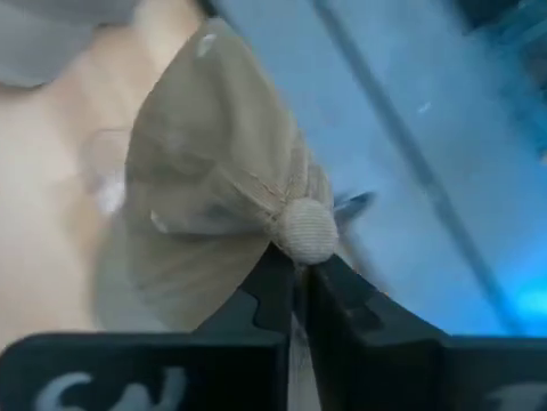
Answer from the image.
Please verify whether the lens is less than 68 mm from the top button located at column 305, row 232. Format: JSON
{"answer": false}
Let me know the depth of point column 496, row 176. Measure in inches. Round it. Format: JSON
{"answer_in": 90}
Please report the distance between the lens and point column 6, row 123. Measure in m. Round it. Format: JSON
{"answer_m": 0.38}
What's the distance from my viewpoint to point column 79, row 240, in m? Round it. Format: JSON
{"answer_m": 0.39}
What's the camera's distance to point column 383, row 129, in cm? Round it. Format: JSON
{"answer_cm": 192}
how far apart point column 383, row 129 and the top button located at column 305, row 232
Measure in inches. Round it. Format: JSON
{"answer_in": 77}
